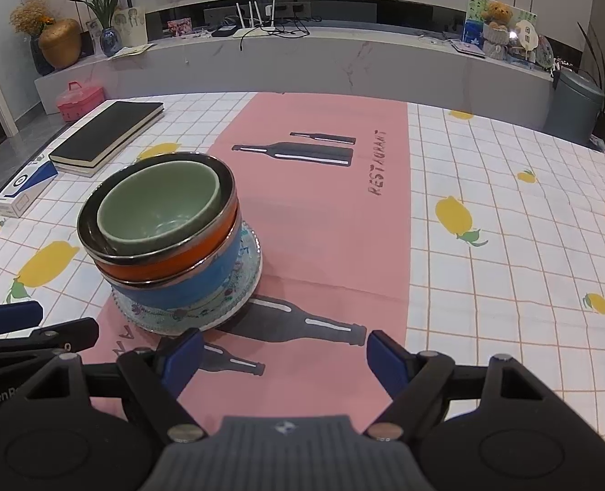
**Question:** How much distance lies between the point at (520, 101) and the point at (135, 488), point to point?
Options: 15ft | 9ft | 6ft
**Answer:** 6ft

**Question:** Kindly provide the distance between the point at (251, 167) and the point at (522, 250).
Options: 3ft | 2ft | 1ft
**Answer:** 1ft

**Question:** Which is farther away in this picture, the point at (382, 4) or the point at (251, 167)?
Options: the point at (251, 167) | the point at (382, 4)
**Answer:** the point at (382, 4)

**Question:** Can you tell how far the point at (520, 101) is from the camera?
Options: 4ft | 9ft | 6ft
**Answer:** 4ft

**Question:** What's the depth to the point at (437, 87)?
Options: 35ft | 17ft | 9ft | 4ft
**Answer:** 4ft

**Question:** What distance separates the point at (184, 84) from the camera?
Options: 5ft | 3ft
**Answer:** 5ft

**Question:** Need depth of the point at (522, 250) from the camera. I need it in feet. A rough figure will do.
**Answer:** 1ft

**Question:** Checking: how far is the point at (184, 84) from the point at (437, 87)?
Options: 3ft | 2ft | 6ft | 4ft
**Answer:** 4ft

